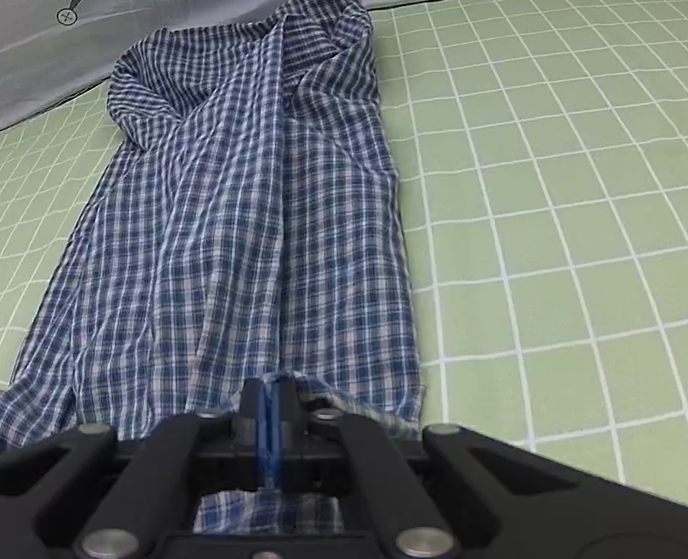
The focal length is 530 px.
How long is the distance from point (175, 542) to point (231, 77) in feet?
1.234

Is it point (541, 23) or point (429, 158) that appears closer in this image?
point (429, 158)

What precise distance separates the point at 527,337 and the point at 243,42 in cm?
39.4

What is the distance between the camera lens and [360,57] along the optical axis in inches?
15.41

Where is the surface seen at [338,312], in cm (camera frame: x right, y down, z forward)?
(-0.2, 1.7, 26.6)

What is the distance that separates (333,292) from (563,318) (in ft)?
0.384

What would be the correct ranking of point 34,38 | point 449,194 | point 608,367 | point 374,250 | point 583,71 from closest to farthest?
point 608,367, point 374,250, point 449,194, point 583,71, point 34,38

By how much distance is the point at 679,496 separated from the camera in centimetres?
17.6

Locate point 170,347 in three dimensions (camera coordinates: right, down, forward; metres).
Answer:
(-0.082, 0.033, 0.243)

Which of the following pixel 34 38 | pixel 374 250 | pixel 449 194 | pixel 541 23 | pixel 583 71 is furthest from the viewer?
pixel 34 38

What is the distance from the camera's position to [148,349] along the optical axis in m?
0.263

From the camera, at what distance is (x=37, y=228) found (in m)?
0.424

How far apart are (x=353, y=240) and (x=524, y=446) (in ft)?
0.455

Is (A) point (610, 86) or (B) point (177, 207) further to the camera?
(A) point (610, 86)

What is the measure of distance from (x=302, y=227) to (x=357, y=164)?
5.3cm

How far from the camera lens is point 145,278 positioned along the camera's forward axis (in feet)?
0.972

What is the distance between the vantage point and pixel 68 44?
57.9 centimetres

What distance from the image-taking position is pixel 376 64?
45.7cm

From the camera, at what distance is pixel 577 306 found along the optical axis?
0.249 meters

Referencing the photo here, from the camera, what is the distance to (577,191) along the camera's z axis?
0.296 meters

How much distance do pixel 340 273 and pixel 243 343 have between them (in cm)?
6.2

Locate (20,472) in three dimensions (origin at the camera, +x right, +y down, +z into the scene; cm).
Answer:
(-4.8, 3.0, 6.7)

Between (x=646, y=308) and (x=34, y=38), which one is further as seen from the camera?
(x=34, y=38)
